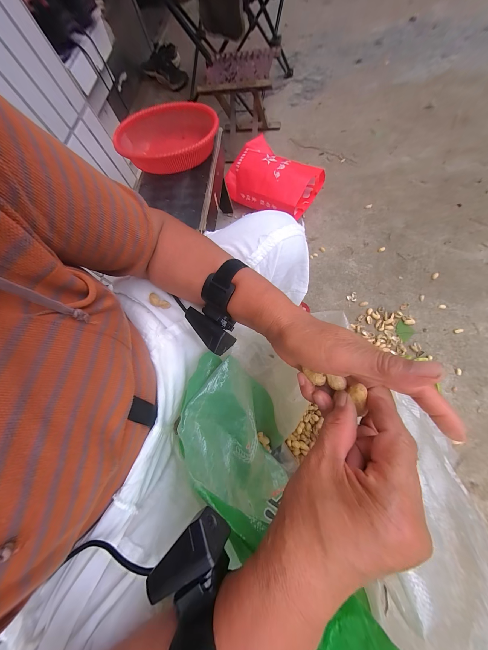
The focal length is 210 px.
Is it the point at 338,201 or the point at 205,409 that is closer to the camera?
the point at 205,409

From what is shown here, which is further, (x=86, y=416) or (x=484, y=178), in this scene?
(x=484, y=178)

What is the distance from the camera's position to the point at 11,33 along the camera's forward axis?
1.781 feet

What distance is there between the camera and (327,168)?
1.033 metres

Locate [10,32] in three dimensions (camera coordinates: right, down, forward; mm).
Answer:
(-596, -746, 541)

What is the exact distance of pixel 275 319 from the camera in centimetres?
19.4

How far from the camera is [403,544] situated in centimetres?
10.8

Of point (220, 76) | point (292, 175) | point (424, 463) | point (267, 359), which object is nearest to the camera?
point (424, 463)

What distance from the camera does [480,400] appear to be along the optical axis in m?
0.615

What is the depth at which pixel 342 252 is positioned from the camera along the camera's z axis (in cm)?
82.3

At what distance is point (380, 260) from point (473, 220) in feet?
1.383

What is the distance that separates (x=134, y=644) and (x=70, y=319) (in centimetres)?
25.2

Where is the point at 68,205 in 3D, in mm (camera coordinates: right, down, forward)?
(-145, -99, 176)

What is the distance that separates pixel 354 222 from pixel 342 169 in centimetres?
36.6

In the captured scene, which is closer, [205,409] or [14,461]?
[14,461]

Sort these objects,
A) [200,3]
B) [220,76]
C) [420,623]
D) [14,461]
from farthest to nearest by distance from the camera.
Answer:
1. [200,3]
2. [220,76]
3. [420,623]
4. [14,461]

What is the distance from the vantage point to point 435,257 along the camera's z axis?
794 millimetres

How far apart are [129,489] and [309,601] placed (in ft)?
0.667

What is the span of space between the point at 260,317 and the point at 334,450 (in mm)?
120

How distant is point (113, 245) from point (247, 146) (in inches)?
36.65

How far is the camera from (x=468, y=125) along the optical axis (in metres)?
1.050

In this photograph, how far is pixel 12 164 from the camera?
0.469 feet

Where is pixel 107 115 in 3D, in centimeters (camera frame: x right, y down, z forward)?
(-60.3, -92.3, 93.4)
